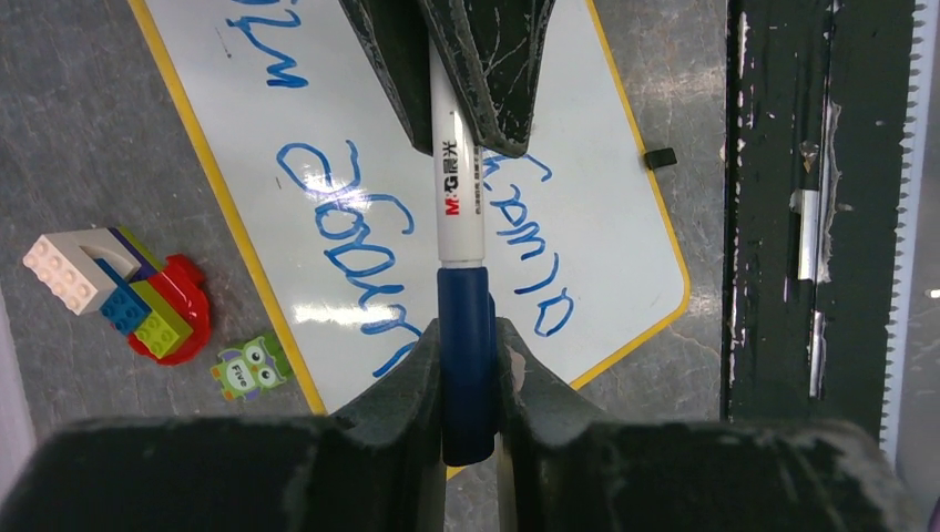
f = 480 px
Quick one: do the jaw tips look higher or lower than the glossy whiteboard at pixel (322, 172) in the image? lower
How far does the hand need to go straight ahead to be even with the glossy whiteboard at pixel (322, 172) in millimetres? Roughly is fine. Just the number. 108
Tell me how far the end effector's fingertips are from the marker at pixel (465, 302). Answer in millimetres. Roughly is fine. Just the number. 53
